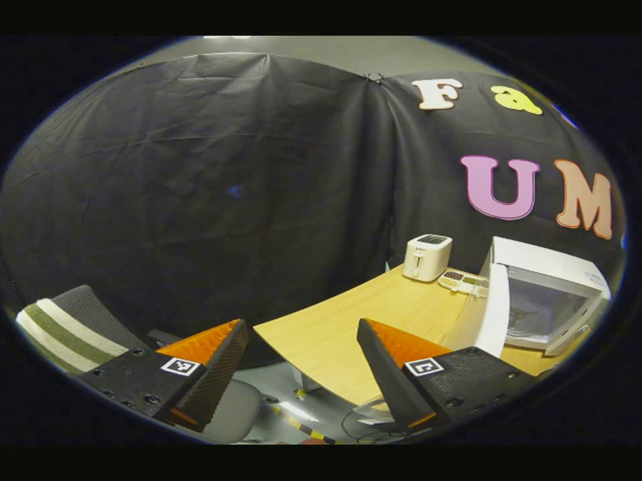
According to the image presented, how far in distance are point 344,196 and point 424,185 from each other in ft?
1.22

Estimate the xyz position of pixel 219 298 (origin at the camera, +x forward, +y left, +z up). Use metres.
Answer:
(0.592, 0.318, -0.209)

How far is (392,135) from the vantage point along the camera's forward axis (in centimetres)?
79.3

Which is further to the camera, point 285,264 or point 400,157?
point 400,157

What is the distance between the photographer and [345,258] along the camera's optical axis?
833mm

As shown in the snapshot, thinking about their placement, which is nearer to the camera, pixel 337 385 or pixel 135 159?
pixel 337 385

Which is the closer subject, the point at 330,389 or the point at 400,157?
the point at 330,389

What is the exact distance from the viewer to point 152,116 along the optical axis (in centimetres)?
36.1

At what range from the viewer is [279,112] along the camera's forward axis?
1.816 ft

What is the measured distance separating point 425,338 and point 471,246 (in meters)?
0.51

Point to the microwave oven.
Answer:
(547, 294)

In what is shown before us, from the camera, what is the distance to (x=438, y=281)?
0.65 meters

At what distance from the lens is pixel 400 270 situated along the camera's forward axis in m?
0.74

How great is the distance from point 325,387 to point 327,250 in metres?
0.53

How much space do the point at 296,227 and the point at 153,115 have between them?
2.042 ft

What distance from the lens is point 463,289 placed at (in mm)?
558

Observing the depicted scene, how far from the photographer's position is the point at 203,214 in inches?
20.52

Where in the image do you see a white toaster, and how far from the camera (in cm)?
(428,256), 61.3 cm

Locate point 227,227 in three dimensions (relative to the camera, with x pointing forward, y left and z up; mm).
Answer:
(563, 266, 43)
